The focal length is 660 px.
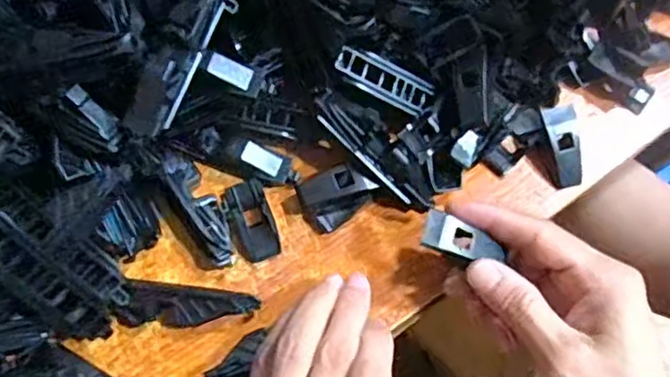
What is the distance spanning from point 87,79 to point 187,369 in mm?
139

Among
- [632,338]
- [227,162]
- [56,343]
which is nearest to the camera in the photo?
[632,338]

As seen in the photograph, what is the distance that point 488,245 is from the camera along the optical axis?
0.295 meters

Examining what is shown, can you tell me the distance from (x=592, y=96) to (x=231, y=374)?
239 millimetres

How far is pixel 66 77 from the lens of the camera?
10.91 inches

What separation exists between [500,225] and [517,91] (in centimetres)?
8.8

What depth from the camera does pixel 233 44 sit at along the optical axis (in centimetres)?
31.5

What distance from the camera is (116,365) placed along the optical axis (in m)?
0.308

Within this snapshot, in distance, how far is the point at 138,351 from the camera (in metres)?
0.309

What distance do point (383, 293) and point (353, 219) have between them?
0.040 meters

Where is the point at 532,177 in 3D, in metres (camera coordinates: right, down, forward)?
(0.103, -0.006, 0.343)

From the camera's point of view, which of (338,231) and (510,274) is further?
(338,231)

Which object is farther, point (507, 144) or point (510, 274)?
point (507, 144)

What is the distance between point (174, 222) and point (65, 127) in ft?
0.248

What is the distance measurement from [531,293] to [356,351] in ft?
0.258

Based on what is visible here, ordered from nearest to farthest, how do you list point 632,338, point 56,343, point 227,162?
1. point 632,338
2. point 56,343
3. point 227,162

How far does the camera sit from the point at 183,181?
1.060 feet

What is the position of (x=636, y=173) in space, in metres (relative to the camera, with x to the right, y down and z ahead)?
(0.236, -0.012, 0.514)

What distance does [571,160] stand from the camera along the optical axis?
339mm

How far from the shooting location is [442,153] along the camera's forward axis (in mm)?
334

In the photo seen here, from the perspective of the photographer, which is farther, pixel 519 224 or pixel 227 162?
pixel 227 162

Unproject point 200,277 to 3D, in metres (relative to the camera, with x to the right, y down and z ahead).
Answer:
(-0.066, 0.044, 0.322)

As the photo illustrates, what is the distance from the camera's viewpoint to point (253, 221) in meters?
0.330
